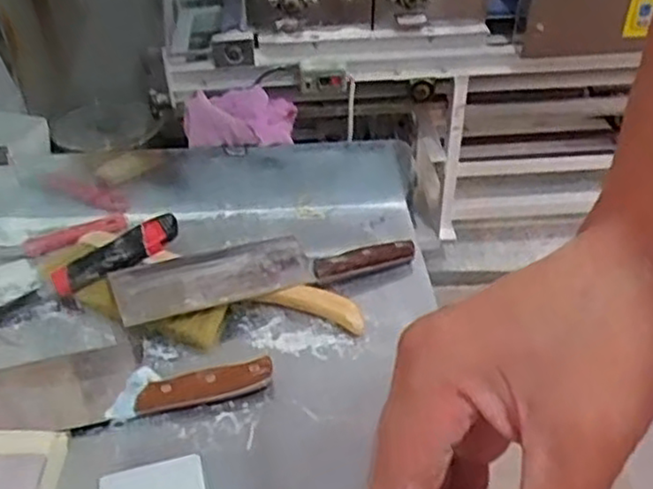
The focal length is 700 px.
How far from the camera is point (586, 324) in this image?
223 millimetres

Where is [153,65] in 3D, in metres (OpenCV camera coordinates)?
(-0.413, -0.425, 1.663)

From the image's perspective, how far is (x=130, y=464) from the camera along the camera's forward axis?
59.4 cm

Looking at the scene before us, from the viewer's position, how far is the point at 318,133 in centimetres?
225.2

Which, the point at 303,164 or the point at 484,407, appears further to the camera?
the point at 303,164

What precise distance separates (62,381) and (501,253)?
1.770m

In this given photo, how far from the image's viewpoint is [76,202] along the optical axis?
87.4 centimetres

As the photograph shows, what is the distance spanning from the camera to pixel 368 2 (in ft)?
5.392

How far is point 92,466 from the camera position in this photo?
585 millimetres

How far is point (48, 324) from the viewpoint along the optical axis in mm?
728

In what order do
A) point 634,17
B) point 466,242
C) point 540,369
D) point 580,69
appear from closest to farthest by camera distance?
point 540,369 → point 634,17 → point 580,69 → point 466,242

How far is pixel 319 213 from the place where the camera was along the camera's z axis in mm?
899

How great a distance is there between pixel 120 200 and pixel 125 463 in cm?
37.2

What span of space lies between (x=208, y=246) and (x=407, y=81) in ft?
3.506

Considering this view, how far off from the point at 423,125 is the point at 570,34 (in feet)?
1.639

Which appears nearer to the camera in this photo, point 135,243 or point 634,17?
point 135,243

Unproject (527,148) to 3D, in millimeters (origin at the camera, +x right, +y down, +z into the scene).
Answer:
(654, -314, 2301)

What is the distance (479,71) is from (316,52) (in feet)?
1.340

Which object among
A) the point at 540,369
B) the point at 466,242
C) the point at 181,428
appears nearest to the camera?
the point at 540,369

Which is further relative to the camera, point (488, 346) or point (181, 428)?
point (181, 428)

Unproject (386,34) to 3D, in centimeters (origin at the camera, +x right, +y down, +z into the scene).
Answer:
(13.9, -48.7, 162.5)

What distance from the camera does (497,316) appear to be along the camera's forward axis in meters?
0.228

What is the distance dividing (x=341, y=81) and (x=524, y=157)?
852mm
